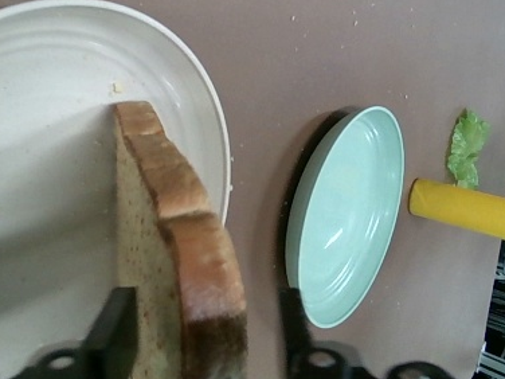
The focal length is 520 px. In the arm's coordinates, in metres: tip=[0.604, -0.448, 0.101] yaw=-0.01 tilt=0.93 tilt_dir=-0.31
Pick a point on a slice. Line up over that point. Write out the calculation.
Slice: at (176, 254)
Going straight down, the gripper lands at: (148, 284)
Offset right in the image ≈ -0.012 m, after correcting for the viewing angle (in raw pixels, the point is right of the landing spot)
Offset up in the image ≈ 0.029 m
Image right, in the arm's axes = (cos(yaw), sin(yaw)) = (cos(-0.01), sin(-0.01)) = (1.000, -0.010)
Image up, in the arm's axes = (-sin(yaw), cos(yaw)) = (0.010, 1.000)
Move = offset right × image right + offset up × image up = -0.012 × (1.000, -0.010) + 0.029 × (0.010, 1.000) = (-0.012, 0.029) m
Target = tip + move = (0.604, -0.448) + (-0.012, 0.029) = (0.592, -0.419) m
Length of the move = √((-0.012)² + 0.029²) = 0.031 m
Lined up already (within 0.02 m)? 0.031 ≥ 0.02, so no
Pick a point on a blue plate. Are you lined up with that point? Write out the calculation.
Blue plate: at (349, 187)
Going straight down, the gripper lands at: (148, 284)
Offset right in the image ≈ 0.316 m
Offset up in the image ≈ -0.110 m, after correcting for the viewing angle (in raw pixels, the point is above the landing spot)
Image right, in the arm's axes = (cos(yaw), sin(yaw)) = (cos(-0.01), sin(-0.01)) = (1.000, -0.010)
Image up, in the arm's axes = (-sin(yaw), cos(yaw)) = (0.010, 1.000)
Move = offset right × image right + offset up × image up = 0.316 × (1.000, -0.010) + (-0.110) × (0.010, 1.000) = (0.315, -0.113) m
Target = tip + move = (0.604, -0.448) + (0.315, -0.113) = (0.919, -0.561) m
Length of the move = √(0.315² + (-0.113)²) = 0.335 m
Lined up (within 0.02 m)? 0.335 ≥ 0.02, so no
